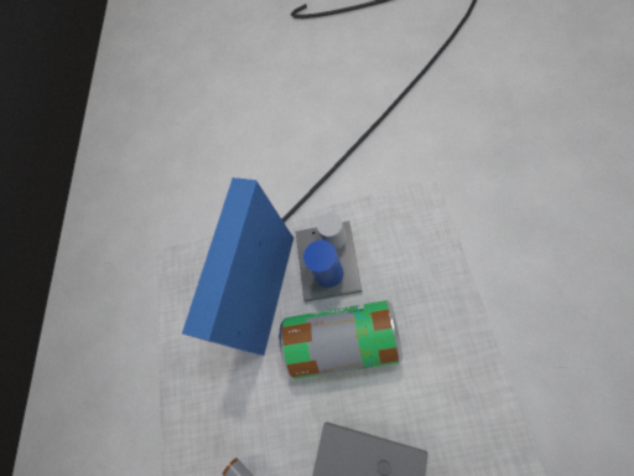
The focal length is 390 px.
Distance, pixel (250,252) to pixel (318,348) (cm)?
11.8 centimeters
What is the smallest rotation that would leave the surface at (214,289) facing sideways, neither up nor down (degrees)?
90 degrees
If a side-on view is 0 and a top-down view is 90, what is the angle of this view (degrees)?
66 degrees
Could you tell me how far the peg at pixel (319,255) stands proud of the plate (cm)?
6.7 centimeters
